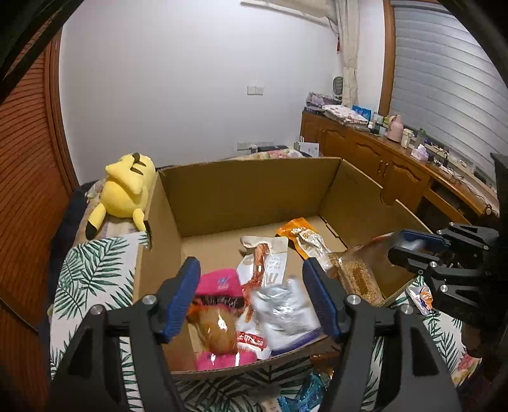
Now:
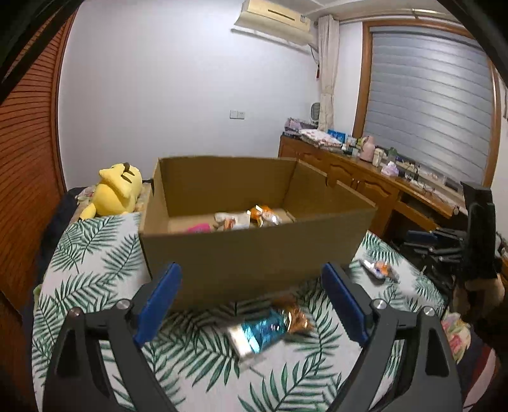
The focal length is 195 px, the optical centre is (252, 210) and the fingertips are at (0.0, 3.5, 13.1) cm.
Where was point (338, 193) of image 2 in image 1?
[396, 212]
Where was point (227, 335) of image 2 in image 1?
[261, 406]
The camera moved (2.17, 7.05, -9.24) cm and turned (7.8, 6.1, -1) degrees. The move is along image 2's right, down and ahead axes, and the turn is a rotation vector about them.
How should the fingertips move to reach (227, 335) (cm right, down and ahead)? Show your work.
Match in image 1: (261, 406)
Lens distortion: too large to triangulate
Depth by eye ≈ 18.7 cm
Right of the camera ≈ -2.8 cm
Down from the camera ≈ 14.1 cm
Offset = (right, down, depth) − fingertips = (-2.8, 14.1, 18.7) − (0.0, 3.5, 13.1) = (-2.8, 10.6, 5.6) cm
Would the fingertips close on that exact spot? no
